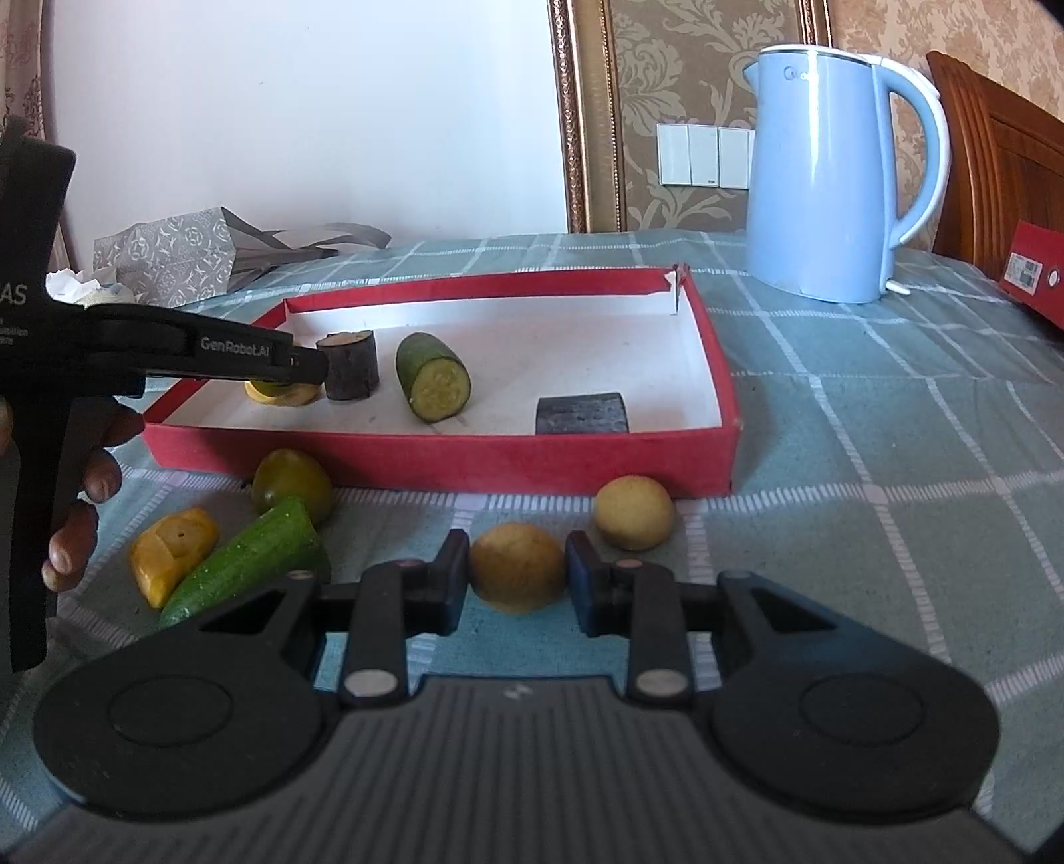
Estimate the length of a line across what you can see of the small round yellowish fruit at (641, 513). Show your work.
True size ≈ 3.0 cm
Edges: (592, 513), (674, 513)
Apparent size = 674 - 592 = 82 px
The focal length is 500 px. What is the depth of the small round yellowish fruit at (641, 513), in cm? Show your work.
Depth = focal length · true size / apparent size = 500 · 3.0 / 82 = 18.3 cm
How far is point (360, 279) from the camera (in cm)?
50.9
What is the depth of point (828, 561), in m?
0.15
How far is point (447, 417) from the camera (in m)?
0.26
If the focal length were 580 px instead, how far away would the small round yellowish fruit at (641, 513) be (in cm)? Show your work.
Depth = focal length · true size / apparent size = 580 · 3.0 / 82 = 21.2 cm
